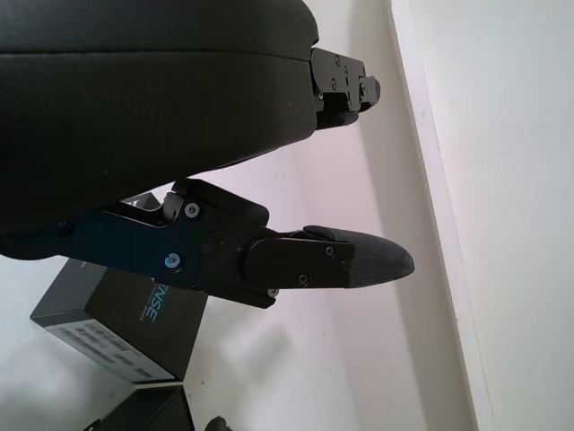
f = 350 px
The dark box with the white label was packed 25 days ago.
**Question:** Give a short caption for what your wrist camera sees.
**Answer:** Black gripper above a dark printed box

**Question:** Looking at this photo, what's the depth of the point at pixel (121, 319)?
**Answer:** ~6.7 inches

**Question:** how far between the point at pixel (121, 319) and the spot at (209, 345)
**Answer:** ~5.6 inches

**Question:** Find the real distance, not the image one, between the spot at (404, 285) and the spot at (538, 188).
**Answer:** ~8.8 inches

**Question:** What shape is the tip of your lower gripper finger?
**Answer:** Tapered and rounded

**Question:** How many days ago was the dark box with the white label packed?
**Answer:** It was packed 25 days ago.

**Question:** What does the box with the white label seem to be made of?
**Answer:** Cardboard

